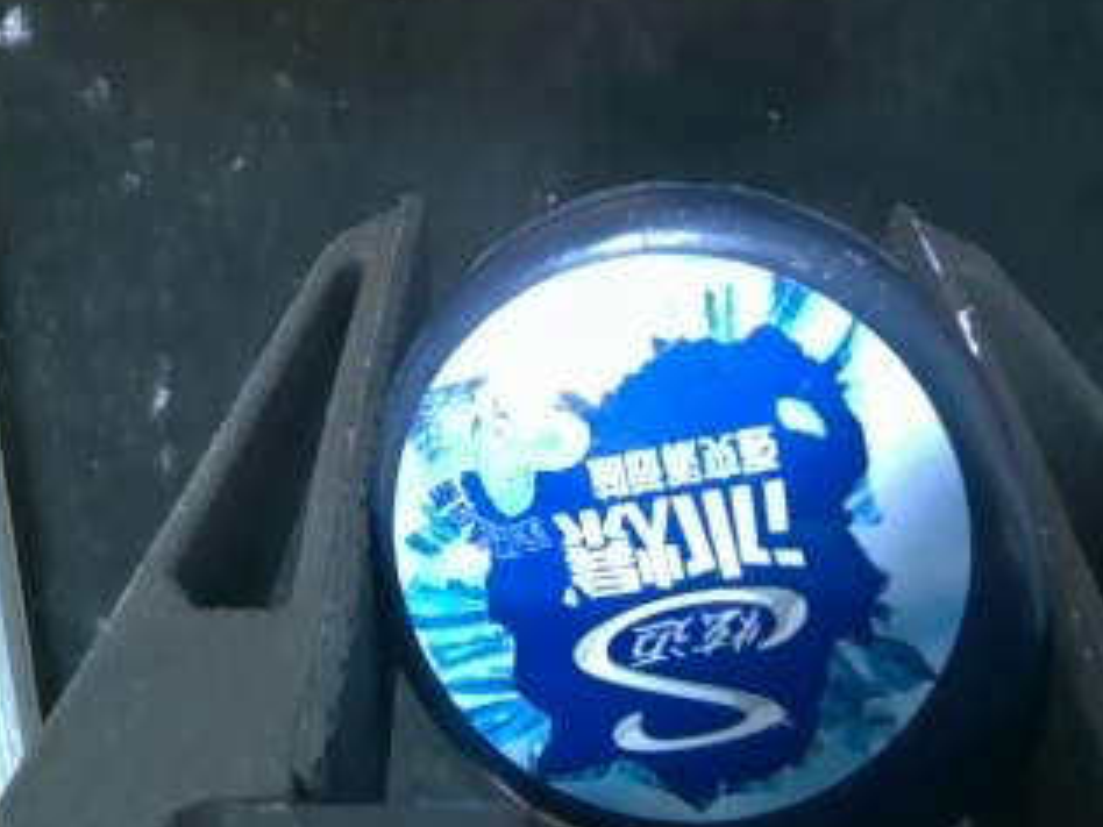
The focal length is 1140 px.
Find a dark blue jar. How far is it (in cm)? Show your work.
Position in the image: (706, 546)
Endpoints: (380, 567), (1025, 486)
Apparent span = √((1025 − 380)² + (567 − 486)²) = 650 px
Real span ≈ 5.1 cm
Distance from the camera = focal length × real span ÷ apparent span = 1140 × 5.1 ÷ 650 = 8.9 cm
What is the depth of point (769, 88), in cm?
15.1
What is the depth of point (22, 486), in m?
0.168
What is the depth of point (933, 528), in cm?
8.5
